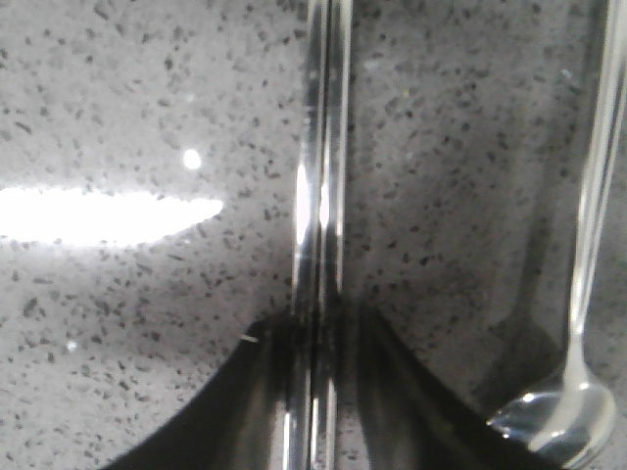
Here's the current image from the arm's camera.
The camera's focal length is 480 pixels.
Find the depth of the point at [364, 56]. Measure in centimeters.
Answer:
10.8
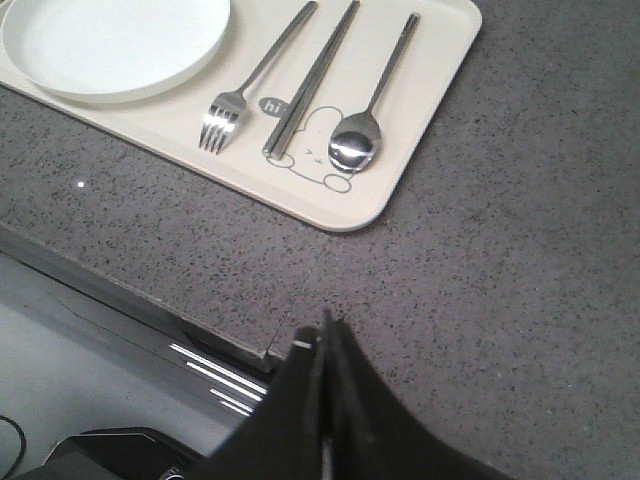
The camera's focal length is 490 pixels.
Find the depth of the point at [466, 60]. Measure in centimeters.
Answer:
41.5
